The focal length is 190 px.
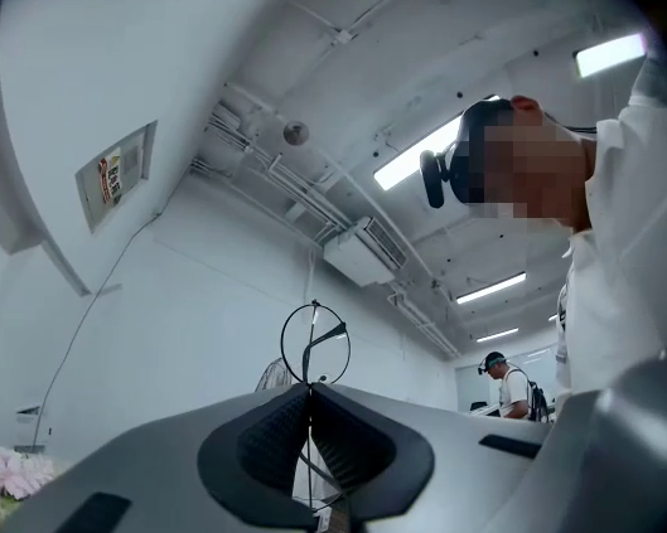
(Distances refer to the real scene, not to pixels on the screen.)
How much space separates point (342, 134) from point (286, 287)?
1664 mm

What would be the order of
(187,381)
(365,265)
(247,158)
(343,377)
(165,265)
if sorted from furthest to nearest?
(365,265)
(343,377)
(247,158)
(165,265)
(187,381)

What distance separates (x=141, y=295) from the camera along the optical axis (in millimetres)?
970

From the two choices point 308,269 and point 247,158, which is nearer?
point 247,158

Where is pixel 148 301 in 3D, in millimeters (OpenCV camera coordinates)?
(-1347, 227, 992)

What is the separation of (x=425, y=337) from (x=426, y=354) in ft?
1.62

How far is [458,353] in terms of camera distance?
5.16 meters

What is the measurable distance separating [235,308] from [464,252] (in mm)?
3684

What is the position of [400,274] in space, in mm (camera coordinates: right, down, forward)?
(1176, 120, 3315)

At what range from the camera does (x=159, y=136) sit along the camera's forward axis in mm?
753

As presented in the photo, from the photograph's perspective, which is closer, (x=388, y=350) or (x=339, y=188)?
(x=339, y=188)

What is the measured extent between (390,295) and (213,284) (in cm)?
295.0

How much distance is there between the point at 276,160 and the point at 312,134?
1.379ft

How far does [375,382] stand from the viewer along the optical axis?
2.46 m

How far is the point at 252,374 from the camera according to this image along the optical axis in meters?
1.36

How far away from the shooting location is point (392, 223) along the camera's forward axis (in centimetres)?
217.2

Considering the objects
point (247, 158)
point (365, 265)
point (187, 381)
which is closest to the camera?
point (187, 381)

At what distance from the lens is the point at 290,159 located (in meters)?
1.82

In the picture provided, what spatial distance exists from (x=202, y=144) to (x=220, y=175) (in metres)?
0.38

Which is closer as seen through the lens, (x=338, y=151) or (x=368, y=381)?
(x=338, y=151)

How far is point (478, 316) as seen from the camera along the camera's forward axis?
4.93 meters

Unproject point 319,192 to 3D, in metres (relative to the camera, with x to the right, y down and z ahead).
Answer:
(-0.145, -0.856, 2.133)

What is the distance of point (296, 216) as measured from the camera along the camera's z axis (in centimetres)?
239.5
